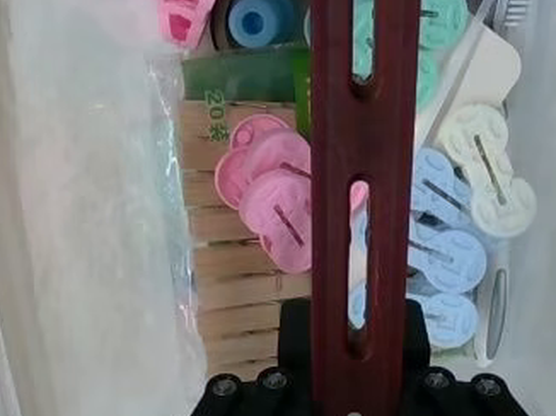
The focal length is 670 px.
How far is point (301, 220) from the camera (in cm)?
25.6
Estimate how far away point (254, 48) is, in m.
0.261
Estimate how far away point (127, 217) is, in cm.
30.0
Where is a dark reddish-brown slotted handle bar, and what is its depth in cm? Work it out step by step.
Location: (362, 121)
Opposite edges: (312, 151), (410, 151)
Span in the image = 410 − 312 = 98 px
Actual span ≈ 2.0 cm
Depth = focal length × actual span / span in the image = 670 × 2.0 / 98 = 13.7 cm
